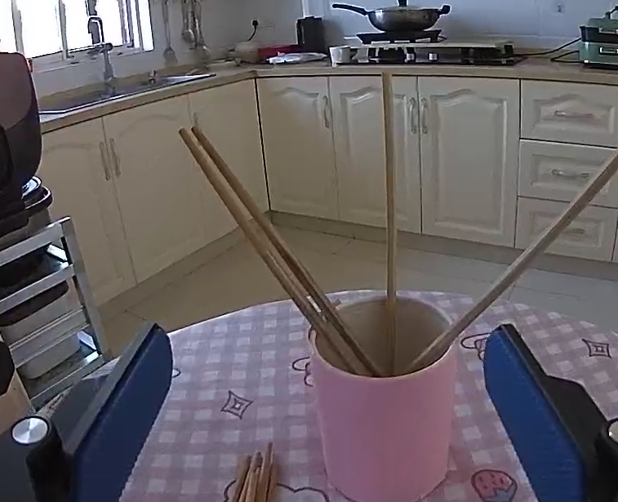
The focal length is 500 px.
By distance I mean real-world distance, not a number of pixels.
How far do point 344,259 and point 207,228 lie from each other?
605 mm

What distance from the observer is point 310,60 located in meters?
2.243

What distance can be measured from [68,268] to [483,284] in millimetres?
1416

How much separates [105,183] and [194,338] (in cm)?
138.6

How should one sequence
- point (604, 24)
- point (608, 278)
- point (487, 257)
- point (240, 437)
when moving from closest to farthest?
1. point (240, 437)
2. point (604, 24)
3. point (608, 278)
4. point (487, 257)

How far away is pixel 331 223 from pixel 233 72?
83.2 cm

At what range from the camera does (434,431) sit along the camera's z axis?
25.9 cm

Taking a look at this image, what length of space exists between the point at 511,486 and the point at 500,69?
1649 mm

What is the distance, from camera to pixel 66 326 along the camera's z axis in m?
0.966

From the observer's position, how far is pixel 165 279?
79.27 inches

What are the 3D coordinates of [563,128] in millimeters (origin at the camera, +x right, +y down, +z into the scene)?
(893, -414, 1570)

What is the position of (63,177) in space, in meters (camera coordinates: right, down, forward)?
(-0.814, -0.226, 1.517)

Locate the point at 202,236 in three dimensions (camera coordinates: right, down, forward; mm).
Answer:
(-458, -60, 2153)

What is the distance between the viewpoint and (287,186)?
2398mm

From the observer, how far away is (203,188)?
209.6cm

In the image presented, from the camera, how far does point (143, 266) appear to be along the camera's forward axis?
1893mm

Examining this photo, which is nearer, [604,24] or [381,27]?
[604,24]

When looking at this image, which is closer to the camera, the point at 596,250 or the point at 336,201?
the point at 596,250

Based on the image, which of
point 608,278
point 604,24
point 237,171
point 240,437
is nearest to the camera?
point 240,437

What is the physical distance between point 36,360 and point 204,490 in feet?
2.685

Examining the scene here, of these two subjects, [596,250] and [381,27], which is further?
[381,27]

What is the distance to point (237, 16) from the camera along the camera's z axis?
275.2cm

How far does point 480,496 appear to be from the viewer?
272 mm
